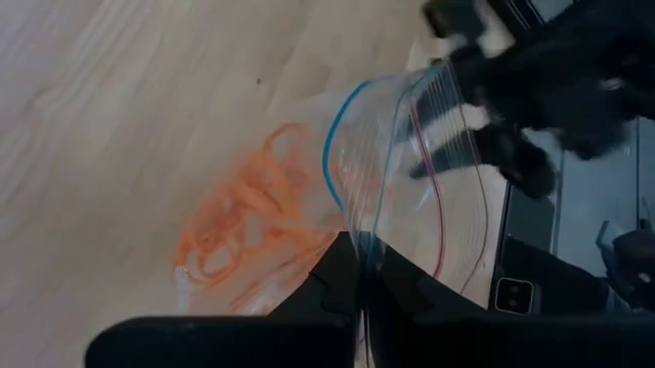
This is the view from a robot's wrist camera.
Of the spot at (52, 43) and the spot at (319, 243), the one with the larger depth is the spot at (319, 243).
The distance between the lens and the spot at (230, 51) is 26.7 centimetres.
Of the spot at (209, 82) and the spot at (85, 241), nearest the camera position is the spot at (85, 241).
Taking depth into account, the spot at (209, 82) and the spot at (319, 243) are 16.3 centimetres apart.
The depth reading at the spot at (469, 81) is 24.1 centimetres.
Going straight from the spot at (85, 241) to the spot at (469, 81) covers 27.8 centimetres.
